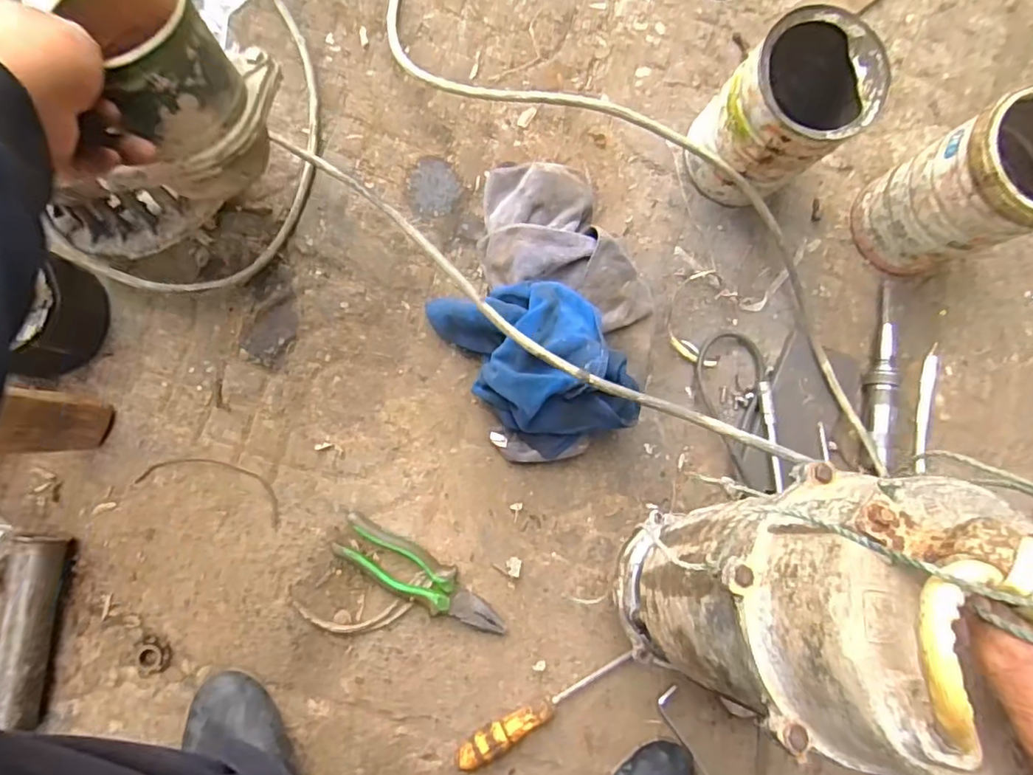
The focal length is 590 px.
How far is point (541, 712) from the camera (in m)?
0.60
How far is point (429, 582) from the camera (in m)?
0.59
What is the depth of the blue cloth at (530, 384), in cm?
59.7
